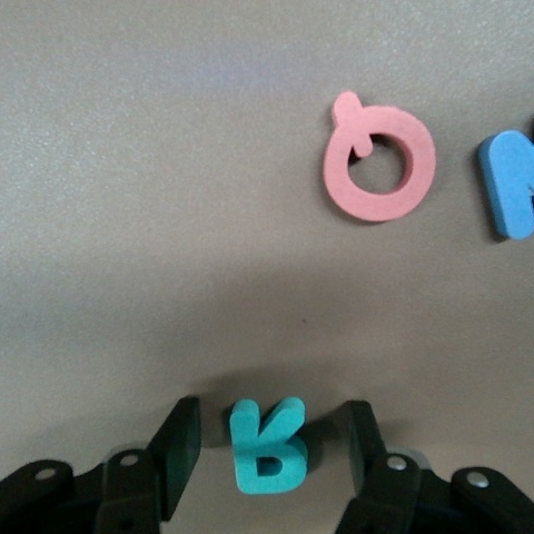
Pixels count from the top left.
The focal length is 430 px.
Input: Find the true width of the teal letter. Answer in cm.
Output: 2.4
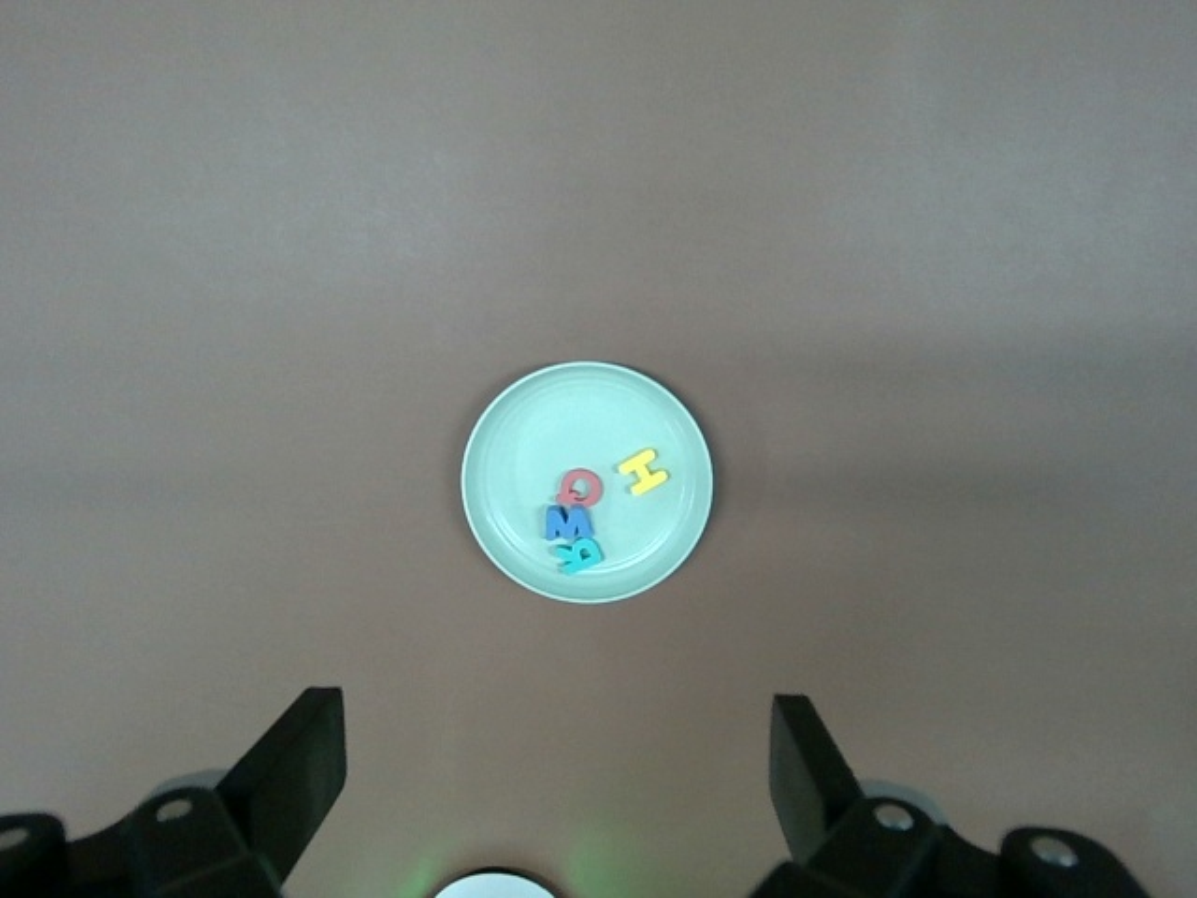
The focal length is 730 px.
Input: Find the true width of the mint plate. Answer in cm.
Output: 20.1
